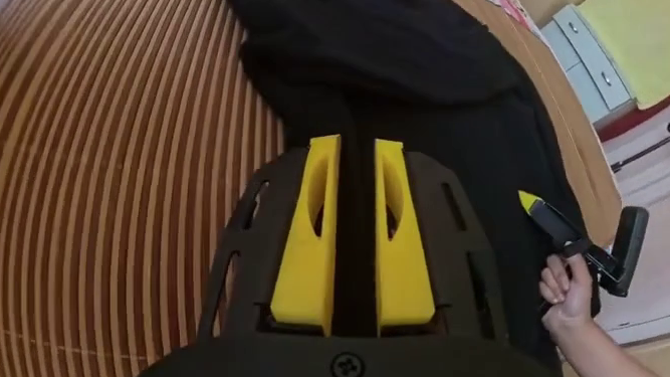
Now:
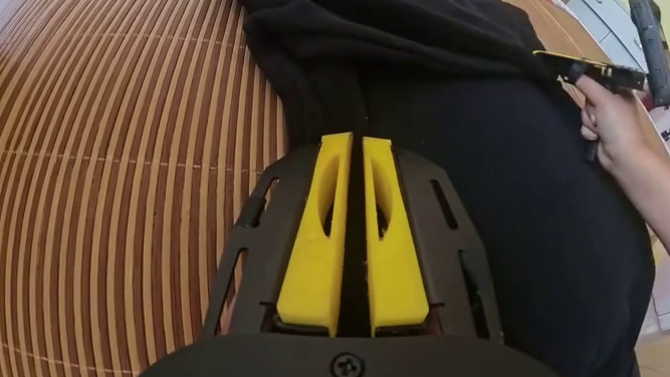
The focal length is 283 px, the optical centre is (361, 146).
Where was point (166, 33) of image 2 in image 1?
[167, 40]
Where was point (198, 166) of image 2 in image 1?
[194, 174]
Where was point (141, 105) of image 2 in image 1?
[144, 112]
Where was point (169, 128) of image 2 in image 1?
[170, 137]
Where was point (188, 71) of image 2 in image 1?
[187, 83]
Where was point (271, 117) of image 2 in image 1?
[259, 133]
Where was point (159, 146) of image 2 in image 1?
[161, 154]
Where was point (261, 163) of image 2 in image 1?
[249, 176]
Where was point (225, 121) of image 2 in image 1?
[219, 135]
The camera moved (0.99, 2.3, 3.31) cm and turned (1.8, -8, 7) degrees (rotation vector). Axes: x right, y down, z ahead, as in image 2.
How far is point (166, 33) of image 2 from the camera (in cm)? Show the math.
Match in image 1: (167, 40)
Lens distortion: too large to triangulate
Depth by eye ~ 16.5 cm
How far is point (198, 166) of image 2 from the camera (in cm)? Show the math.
Match in image 1: (194, 174)
Lens distortion: too large to triangulate
Depth by eye ~ 13.3 cm
